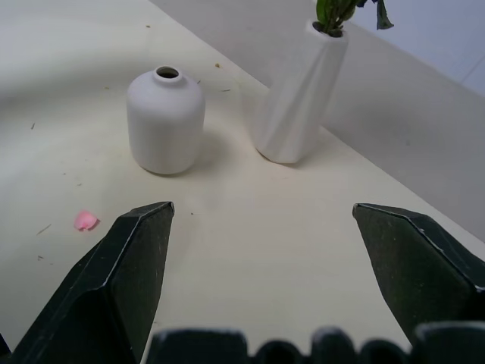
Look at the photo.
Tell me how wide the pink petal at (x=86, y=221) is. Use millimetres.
18 millimetres
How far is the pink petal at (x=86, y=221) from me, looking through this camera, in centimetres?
25.6 centimetres
